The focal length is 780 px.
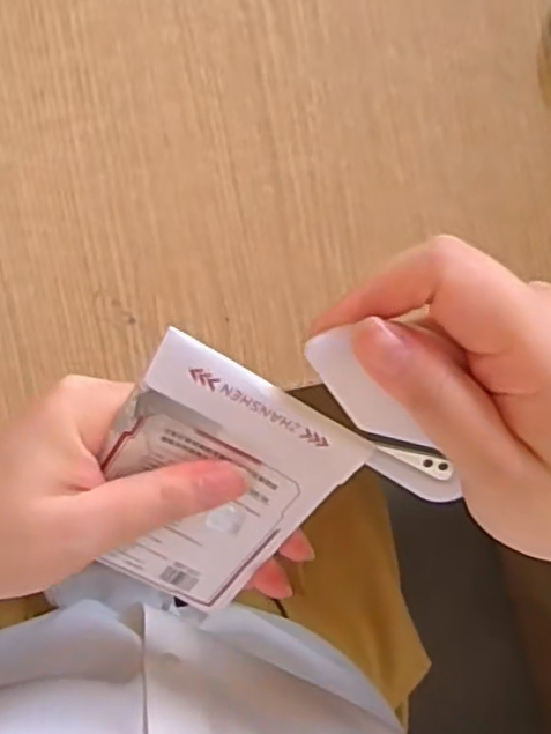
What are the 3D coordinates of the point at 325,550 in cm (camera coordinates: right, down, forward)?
(3.2, 12.0, 50.5)

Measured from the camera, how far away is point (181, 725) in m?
0.290

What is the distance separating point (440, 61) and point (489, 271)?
0.165 m

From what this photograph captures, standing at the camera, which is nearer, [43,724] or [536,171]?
[43,724]

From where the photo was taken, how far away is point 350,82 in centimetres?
33.2

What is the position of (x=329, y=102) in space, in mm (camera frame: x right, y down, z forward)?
(21, -106, 331)

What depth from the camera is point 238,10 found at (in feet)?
1.070

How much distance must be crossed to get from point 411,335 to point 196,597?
132 millimetres

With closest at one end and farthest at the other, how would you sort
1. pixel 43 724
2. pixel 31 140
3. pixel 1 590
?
pixel 1 590, pixel 43 724, pixel 31 140

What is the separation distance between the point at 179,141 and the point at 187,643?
0.693 feet

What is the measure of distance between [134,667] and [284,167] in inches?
8.49

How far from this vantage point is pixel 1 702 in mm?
297

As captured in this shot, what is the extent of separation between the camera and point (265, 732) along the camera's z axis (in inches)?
11.75

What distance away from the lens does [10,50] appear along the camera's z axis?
316mm

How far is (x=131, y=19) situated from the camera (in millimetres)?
321

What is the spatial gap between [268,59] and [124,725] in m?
0.268

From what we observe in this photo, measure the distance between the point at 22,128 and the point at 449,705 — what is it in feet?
3.795

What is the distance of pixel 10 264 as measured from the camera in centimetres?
31.7

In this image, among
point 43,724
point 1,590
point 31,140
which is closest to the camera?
point 1,590

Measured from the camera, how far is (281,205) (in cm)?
33.0

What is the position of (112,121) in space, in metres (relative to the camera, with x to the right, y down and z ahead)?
(-0.066, -0.098, 0.322)

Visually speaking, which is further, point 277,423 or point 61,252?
point 61,252

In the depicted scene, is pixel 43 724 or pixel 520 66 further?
pixel 520 66
